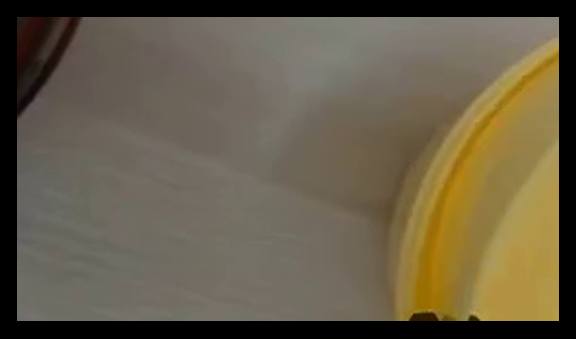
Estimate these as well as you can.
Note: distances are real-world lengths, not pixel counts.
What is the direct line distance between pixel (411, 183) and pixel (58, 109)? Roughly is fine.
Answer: 9 cm
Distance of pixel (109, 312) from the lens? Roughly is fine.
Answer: 17 cm
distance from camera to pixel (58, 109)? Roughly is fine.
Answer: 16 cm
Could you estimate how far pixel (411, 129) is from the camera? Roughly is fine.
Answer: 18 cm
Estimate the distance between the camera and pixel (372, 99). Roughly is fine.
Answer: 17 cm
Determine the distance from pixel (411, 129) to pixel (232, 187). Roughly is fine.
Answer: 5 cm
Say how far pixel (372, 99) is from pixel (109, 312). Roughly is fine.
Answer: 9 cm
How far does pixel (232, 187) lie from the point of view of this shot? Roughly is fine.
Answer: 17 cm
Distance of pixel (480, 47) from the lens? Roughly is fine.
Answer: 18 cm
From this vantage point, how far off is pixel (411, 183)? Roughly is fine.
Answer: 17 cm
